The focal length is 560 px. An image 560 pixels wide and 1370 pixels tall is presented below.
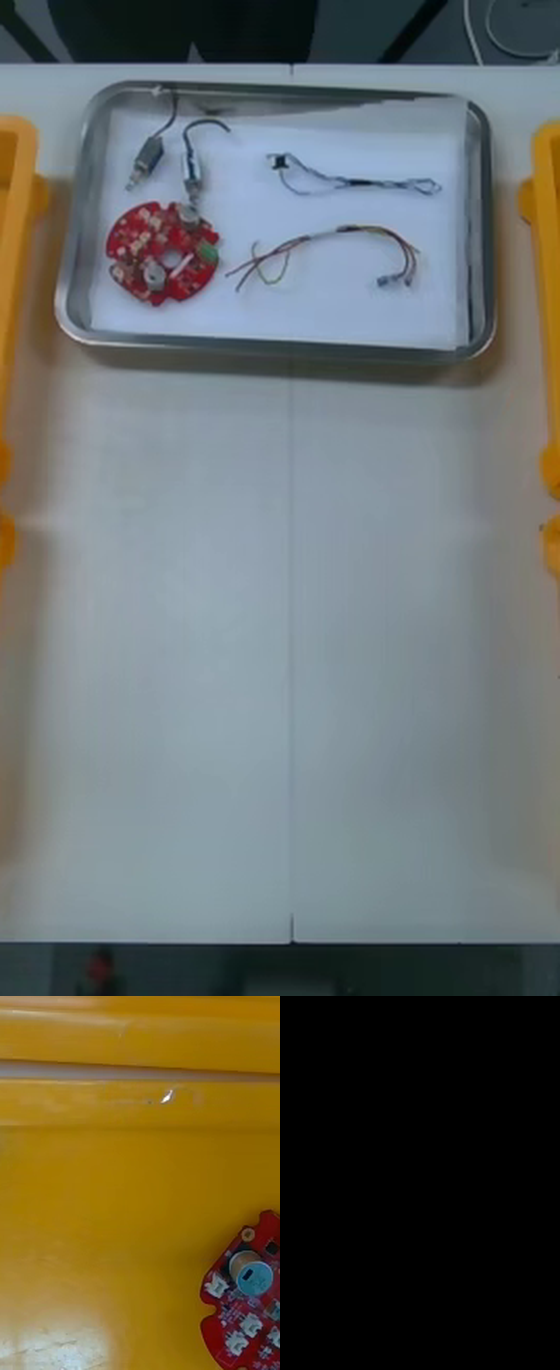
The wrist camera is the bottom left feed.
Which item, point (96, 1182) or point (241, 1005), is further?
point (96, 1182)

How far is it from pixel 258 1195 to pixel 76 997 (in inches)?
4.44

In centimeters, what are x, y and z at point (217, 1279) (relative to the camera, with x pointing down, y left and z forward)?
(4.3, -3.4, 24.3)

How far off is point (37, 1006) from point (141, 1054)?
7.1cm

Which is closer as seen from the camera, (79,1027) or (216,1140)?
(79,1027)

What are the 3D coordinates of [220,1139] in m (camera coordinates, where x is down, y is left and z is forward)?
(-0.019, -0.034, 0.236)

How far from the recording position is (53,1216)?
0.811 ft

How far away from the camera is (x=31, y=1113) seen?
0.17m

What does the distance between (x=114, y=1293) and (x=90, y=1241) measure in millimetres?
29

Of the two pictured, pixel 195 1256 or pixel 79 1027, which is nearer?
pixel 79 1027

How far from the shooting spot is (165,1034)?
16.0 centimetres

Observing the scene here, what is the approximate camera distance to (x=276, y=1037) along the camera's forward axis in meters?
0.16

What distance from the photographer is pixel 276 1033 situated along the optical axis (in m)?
0.16

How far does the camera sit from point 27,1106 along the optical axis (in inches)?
6.54

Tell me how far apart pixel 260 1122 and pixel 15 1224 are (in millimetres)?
127

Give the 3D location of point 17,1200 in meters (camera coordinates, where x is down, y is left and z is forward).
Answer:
(0.008, 0.054, 0.244)

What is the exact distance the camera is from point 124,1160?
0.24 meters

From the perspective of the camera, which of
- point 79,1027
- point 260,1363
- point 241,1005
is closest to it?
point 79,1027

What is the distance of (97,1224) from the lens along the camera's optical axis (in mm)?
249

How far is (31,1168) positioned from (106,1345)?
3.81 inches

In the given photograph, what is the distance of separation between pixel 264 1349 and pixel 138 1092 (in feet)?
0.49

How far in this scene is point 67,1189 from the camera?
0.24 meters

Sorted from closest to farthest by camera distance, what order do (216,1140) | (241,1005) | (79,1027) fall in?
(79,1027) → (241,1005) → (216,1140)
